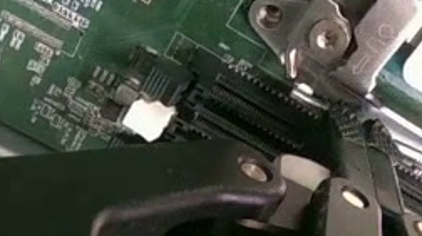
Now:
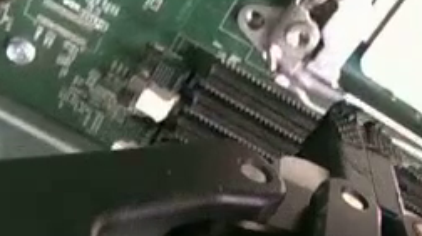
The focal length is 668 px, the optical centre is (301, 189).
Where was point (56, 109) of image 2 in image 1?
[27, 125]
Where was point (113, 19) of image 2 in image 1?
[94, 15]
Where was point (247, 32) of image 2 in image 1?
[260, 31]
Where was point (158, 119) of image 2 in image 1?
[150, 138]
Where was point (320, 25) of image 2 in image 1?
[353, 22]
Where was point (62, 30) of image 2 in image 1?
[33, 29]
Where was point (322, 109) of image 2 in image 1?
hidden
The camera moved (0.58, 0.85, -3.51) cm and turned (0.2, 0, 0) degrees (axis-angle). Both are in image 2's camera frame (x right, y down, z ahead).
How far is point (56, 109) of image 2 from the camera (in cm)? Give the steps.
Same point in image 1: (27, 125)
Lens distortion: small
Corrected for the turn = (27, 125) rotated by (-0.2, 0, 0) degrees = (27, 127)
Shift in x = 27 - 56 = -29 px
Pixels from centre = 27 - 301 = -274 px
Depth = (focal length * move right - pixels from centre * move ahead) / shift = (668 * 0.58 - (-274) * (-3.51)) / (-29) = (387.44 - 961.74) / (-29) = -574.3 / (-29) = 19.8 cm
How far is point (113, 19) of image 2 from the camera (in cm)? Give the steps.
Same point in image 1: (94, 15)
Lens distortion: small
Corrected for the turn = (94, 15) rotated by (-0.2, 0, 0) degrees = (94, 17)
Shift in x = 94 - 113 = -19 px
Pixels from centre = 94 - 301 = -207 px
Depth = (focal length * move right - pixels from centre * move ahead) / shift = (668 * 0.58 - (-207) * (-3.51)) / (-19) = (387.44 - 726.57) / (-19) = -339.13 / (-19) = 17.8 cm
